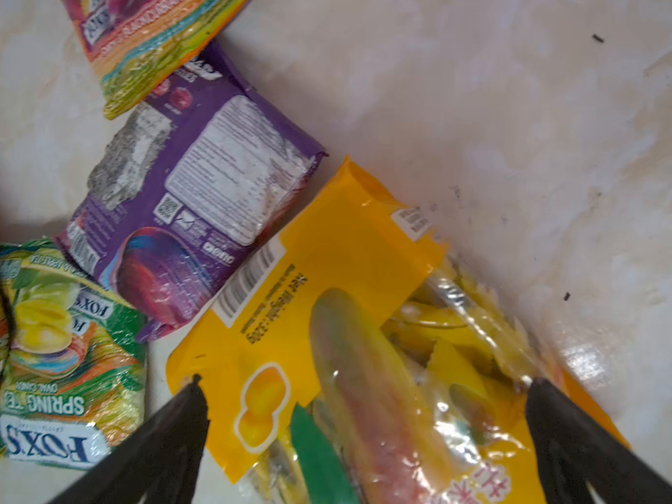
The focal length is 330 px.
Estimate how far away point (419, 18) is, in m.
0.178
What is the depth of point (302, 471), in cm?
13.2
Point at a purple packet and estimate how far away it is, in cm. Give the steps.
Pixel: (208, 165)
Edge pixels: (102, 284), (264, 98)
Apparent size = √((264 - 102)² + (284 - 98)²) = 247 px
Real size ≈ 12.6 cm
Depth = focal length · real size / apparent size = 330 · 12.6 / 247 = 16.8 cm
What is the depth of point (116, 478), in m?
0.063
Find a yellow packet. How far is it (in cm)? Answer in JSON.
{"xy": [354, 319], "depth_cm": 12.4}
